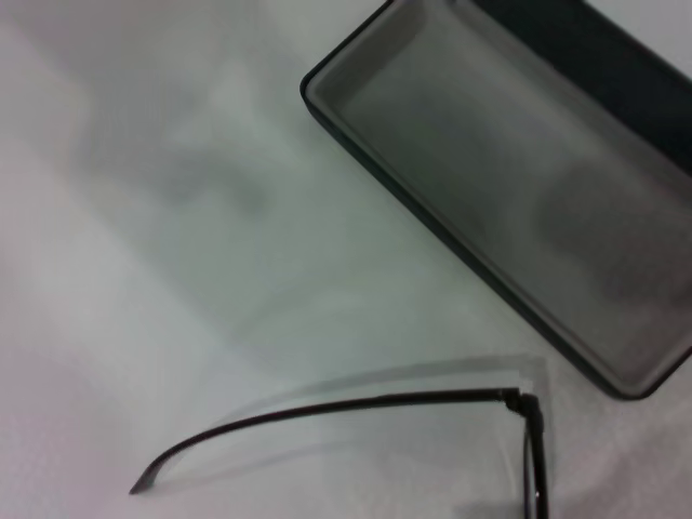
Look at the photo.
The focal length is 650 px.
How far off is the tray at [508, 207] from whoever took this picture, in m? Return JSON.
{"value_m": 0.254}
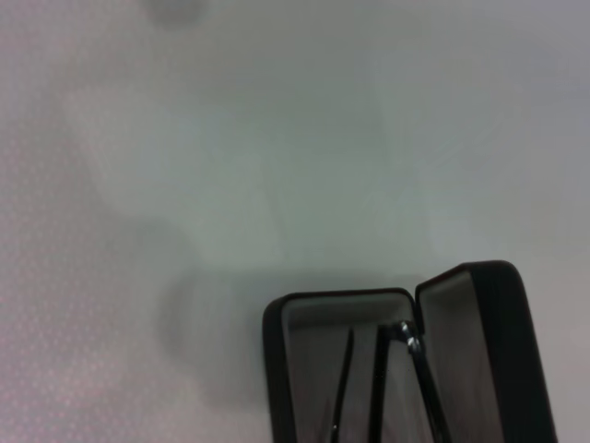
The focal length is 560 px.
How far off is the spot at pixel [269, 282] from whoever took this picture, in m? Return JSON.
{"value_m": 0.244}
